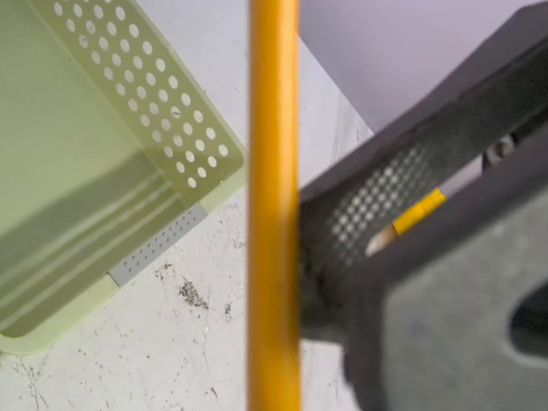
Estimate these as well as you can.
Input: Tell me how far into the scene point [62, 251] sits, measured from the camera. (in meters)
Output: 0.349
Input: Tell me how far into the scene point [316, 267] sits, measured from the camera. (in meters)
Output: 0.070
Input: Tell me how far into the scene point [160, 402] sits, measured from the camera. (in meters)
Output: 0.347
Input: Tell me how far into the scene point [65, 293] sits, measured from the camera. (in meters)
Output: 0.340
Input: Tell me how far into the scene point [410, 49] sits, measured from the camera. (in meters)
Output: 0.631
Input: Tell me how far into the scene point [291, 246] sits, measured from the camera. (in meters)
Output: 0.065
